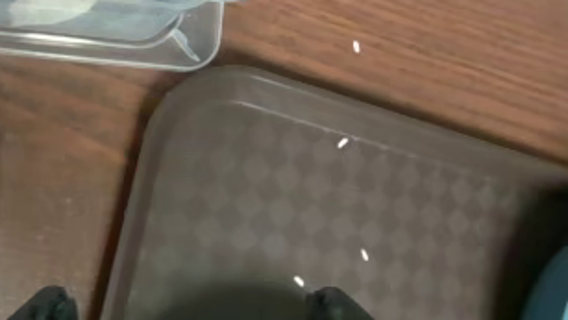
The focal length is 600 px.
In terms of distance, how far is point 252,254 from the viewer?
0.298 metres

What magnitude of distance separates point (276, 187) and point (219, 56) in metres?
0.072

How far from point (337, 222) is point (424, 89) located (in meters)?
0.096

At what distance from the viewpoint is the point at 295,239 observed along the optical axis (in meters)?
0.308

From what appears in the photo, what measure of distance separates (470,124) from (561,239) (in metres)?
0.087

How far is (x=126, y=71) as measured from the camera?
27.8cm

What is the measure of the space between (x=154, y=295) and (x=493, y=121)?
222mm

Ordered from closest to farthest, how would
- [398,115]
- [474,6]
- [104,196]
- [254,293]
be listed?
1. [104,196]
2. [254,293]
3. [398,115]
4. [474,6]

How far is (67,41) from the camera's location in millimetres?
264

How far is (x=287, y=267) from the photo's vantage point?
305 millimetres

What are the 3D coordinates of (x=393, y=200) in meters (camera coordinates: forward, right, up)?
(0.335, 0.056, -0.021)

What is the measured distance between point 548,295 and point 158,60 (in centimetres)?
23.1

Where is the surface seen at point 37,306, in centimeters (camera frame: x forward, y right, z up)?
(8.3, -3.5, -2.1)

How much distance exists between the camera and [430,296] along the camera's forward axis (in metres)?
0.341

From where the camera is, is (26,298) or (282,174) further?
(282,174)

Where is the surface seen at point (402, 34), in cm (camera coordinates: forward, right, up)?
(35.2, 6.6, 7.2)

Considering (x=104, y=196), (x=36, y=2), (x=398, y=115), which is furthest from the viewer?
(x=398, y=115)

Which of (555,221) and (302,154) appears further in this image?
(555,221)

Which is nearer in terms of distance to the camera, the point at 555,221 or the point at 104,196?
the point at 104,196

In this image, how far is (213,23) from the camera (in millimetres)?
295

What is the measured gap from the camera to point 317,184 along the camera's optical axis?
316 mm

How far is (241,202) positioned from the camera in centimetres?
29.7
